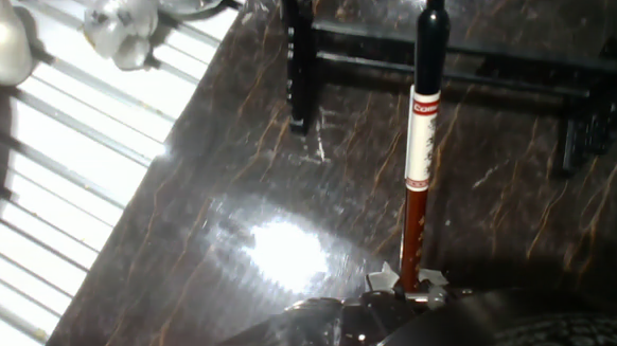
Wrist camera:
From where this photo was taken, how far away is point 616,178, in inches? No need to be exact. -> approx. 17 in
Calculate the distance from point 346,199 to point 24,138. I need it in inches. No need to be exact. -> approx. 13 in
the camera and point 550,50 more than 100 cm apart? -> no
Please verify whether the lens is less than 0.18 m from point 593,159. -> no
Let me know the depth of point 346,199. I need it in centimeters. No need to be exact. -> approx. 44 cm
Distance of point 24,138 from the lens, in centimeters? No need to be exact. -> approx. 48 cm
